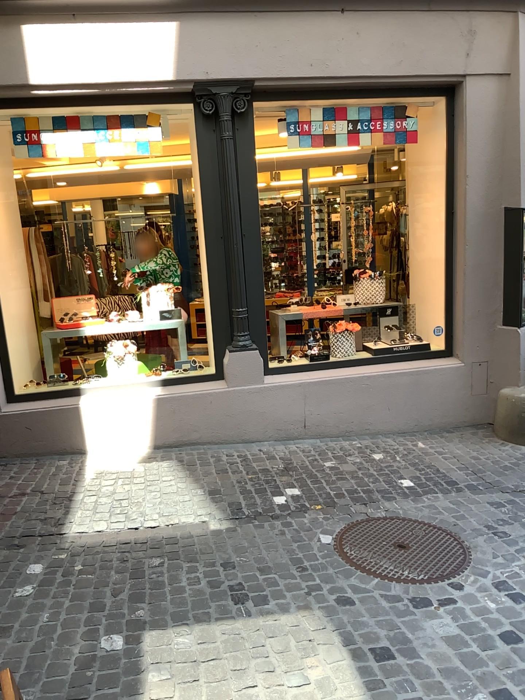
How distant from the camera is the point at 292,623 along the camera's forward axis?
2512 millimetres

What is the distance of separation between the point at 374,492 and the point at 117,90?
130 inches

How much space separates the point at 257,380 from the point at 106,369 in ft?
4.08

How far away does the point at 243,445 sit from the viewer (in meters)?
4.76

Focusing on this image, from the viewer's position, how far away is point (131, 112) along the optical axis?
433 cm

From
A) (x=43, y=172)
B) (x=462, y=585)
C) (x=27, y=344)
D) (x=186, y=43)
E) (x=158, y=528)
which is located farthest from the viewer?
(x=27, y=344)

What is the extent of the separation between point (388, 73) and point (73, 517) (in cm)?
383

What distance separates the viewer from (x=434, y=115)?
4.68 m

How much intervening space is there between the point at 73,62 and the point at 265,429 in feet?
10.0

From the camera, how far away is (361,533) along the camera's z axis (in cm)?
333

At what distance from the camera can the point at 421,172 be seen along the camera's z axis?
192 inches

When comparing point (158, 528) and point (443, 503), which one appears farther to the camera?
point (443, 503)

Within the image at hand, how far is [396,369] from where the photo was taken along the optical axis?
494cm

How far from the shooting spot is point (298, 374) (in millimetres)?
4879

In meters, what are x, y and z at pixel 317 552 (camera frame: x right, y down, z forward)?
(0.29, 1.10, 3.14)

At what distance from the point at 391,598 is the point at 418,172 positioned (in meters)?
3.50

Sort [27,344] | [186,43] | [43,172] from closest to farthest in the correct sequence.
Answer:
[186,43] < [43,172] < [27,344]

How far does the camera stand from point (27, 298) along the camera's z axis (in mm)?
4883

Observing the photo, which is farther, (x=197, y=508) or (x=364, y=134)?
(x=364, y=134)

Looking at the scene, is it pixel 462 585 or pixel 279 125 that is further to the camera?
pixel 279 125

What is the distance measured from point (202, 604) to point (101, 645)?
48 centimetres

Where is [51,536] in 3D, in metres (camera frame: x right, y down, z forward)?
(-1.21, 1.08, 3.34)

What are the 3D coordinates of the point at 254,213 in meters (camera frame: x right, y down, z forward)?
(-0.07, -1.07, 4.66)
